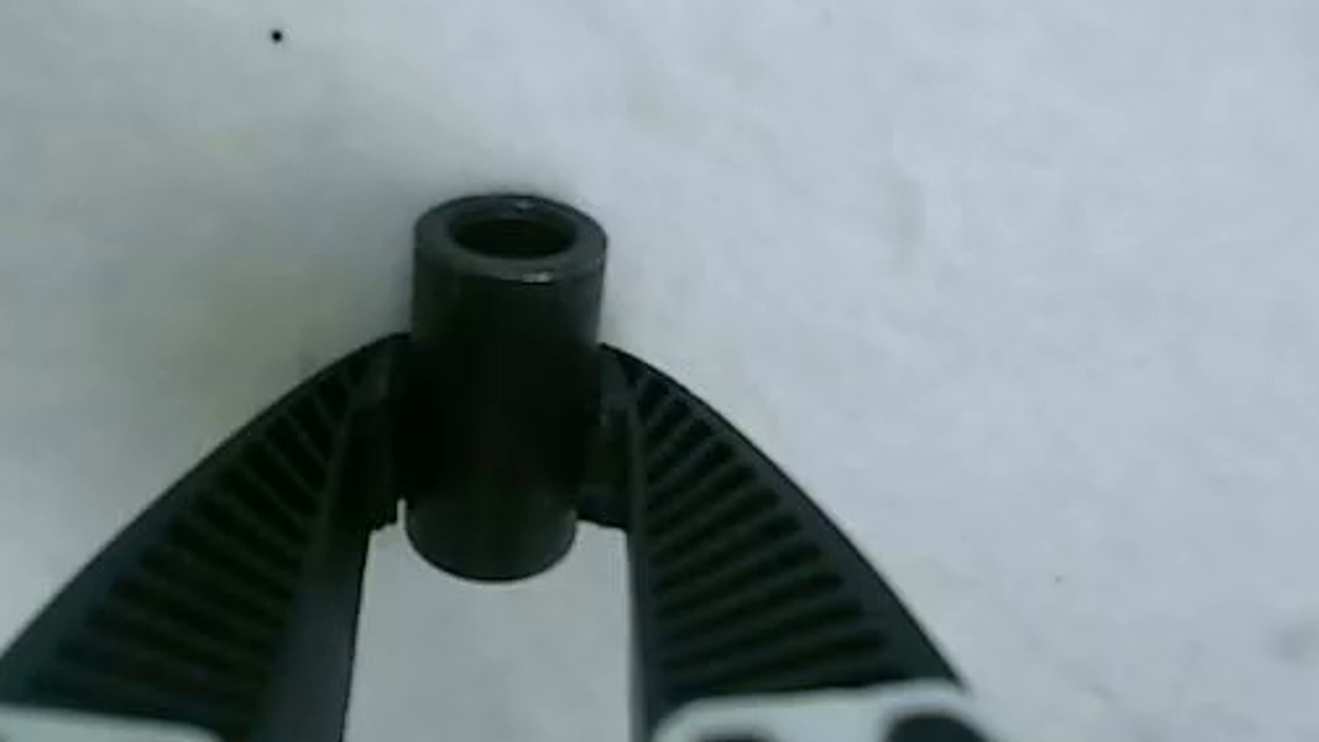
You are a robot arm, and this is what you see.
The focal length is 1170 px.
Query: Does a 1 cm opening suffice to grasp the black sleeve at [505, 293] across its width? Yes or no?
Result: no
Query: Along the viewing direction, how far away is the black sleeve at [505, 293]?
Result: 12.3 cm
